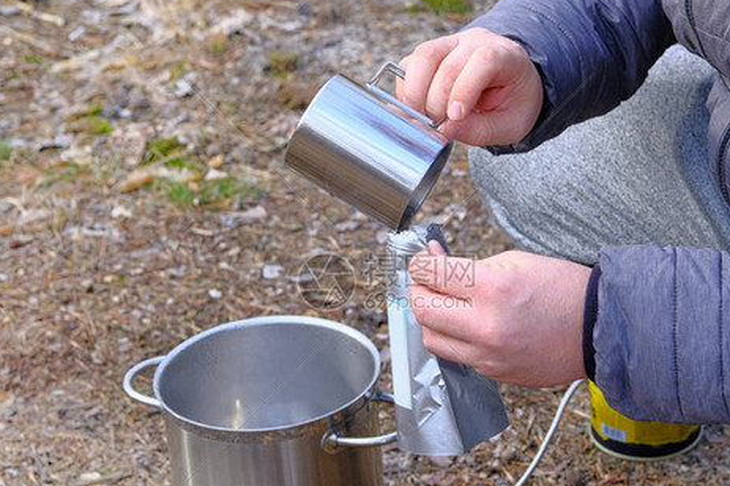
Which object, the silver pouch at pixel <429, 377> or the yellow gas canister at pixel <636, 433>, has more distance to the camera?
The yellow gas canister.
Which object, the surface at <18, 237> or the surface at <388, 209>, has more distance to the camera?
The surface at <18, 237>.
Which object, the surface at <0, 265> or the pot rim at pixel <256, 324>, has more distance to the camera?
The surface at <0, 265>.
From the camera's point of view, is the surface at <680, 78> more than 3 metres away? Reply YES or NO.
NO.
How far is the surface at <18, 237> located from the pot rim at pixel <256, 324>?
0.61 metres.
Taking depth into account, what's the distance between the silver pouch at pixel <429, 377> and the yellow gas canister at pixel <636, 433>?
0.30 metres.
